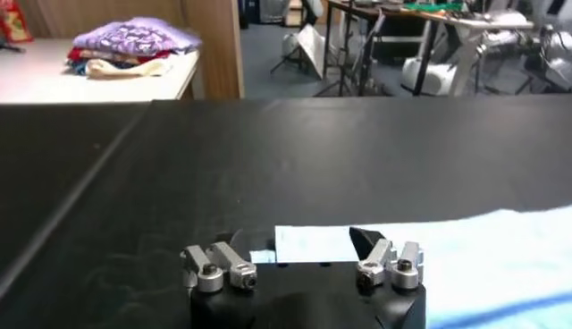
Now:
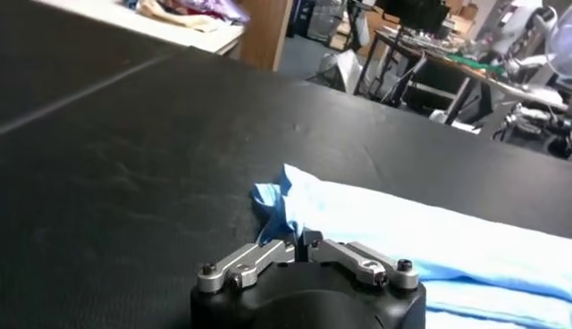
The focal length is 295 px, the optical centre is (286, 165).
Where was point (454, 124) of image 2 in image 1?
[429, 69]
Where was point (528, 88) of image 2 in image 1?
[490, 16]
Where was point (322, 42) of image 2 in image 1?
[277, 23]
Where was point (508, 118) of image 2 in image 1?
[479, 49]
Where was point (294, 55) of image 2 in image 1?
[254, 47]
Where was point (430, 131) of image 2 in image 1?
[405, 112]
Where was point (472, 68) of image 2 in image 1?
[431, 12]
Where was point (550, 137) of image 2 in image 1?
[523, 57]
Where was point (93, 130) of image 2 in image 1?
[90, 249]
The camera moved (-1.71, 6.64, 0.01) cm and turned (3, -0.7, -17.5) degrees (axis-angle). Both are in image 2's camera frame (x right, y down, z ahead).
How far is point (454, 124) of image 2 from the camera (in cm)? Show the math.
Same point in image 1: (429, 69)
Lens distortion: small
Corrected for the turn = (429, 69) rotated by (-3, 0.7, 17.5) degrees = (452, 132)
Disparity in y = 132 - 124 = 8 px, too small to triangulate
Depth ~ 253.2 cm
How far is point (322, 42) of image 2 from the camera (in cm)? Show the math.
Same point in image 1: (277, 23)
Lens distortion: small
Corrected for the turn = (277, 23) rotated by (-3, 0.7, 17.5) degrees = (321, 46)
Disparity in y = 46 - 42 = 4 px, too small to triangulate
Depth ~ 547.0 cm
